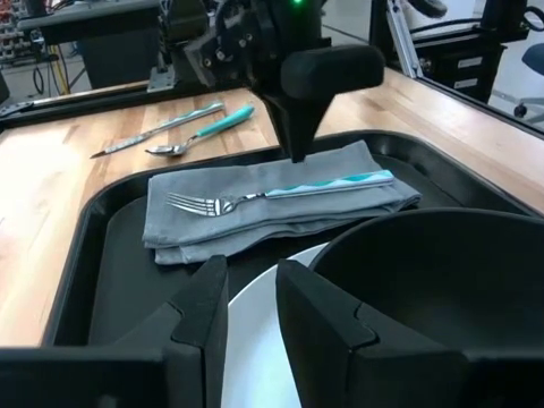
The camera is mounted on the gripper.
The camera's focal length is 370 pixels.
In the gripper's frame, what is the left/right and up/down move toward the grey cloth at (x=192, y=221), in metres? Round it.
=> Left 0.03 metres, then down 0.07 metres
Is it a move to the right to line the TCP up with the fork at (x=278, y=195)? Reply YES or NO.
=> YES
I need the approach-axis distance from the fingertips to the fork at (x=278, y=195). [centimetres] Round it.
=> 23 centimetres
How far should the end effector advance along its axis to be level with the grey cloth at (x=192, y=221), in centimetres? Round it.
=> 21 centimetres
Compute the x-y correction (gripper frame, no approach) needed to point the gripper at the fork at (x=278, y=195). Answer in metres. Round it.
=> Right 0.04 metres, then down 0.05 metres
